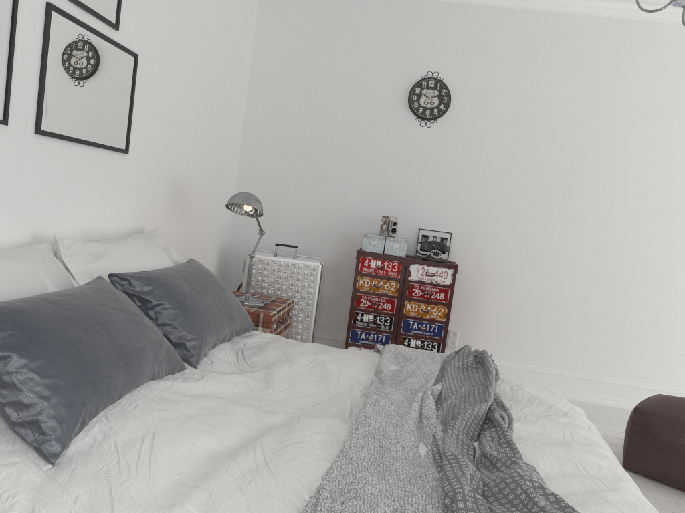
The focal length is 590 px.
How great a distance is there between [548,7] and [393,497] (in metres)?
4.13

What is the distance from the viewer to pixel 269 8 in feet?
15.4

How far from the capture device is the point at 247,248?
4.83 metres

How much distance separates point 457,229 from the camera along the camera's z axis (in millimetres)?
4625

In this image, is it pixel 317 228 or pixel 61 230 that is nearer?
pixel 61 230

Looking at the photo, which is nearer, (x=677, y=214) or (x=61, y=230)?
(x=61, y=230)

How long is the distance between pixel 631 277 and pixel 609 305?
26 cm

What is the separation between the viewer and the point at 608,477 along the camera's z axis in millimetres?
1854

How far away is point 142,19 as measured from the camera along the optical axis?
2915mm

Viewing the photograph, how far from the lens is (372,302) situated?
445 cm

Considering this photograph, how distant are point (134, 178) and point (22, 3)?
43.8 inches

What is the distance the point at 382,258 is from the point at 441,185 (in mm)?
764

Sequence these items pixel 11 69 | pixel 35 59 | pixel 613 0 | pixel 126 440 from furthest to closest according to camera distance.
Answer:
pixel 613 0 > pixel 35 59 > pixel 11 69 > pixel 126 440

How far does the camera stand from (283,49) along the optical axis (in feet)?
15.4

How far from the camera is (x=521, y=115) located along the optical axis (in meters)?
4.51

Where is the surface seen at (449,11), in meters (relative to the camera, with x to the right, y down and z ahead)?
(0.82, -1.87, 4.52)

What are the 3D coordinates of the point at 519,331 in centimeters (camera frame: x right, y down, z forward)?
(138, 59, 462)

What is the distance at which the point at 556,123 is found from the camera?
449 centimetres

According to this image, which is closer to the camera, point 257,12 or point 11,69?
point 11,69

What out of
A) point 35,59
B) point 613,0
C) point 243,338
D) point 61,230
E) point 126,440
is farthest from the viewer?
point 613,0

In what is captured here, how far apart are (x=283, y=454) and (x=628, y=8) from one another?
4263 millimetres

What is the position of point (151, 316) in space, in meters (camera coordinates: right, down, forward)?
(-0.75, 0.23, 2.32)

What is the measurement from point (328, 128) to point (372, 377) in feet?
8.78
